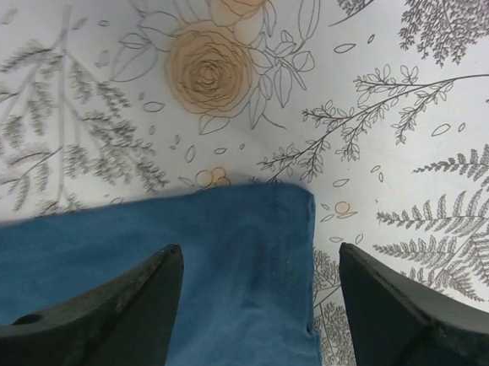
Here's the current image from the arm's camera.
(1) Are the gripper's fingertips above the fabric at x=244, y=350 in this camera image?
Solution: yes
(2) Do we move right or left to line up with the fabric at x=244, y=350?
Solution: left
